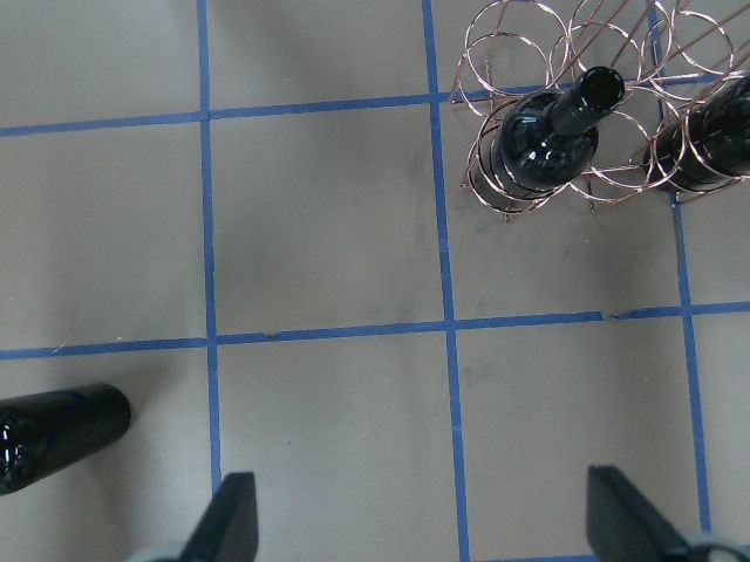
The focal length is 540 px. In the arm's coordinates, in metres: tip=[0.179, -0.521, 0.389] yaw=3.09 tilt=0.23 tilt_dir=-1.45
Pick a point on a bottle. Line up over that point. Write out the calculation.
Bottle: pixel (50, 430)
Spot straight below the gripper: (407, 390)
Error right in the image ≈ -0.282 m
Error up in the image ≈ -0.020 m
Image right, in the arm's axes = (cos(yaw), sin(yaw)) = (cos(3.09), sin(3.09)) = (-0.999, 0.052)
Image up, in the arm's axes = (-sin(yaw), cos(yaw)) = (-0.052, -0.999)
Move = error right × image right + error up × image up = -0.282 × (-0.999, 0.052) + (-0.020) × (-0.052, -0.999) = (0.283, 0.005) m
Target = tip + move = (0.179, -0.521) + (0.283, 0.005) = (0.462, -0.516) m
Distance to move = √(0.283² + 0.005²) = 0.283 m
Lined up already (within 0.02 m)? 0.283 ≥ 0.02, so no
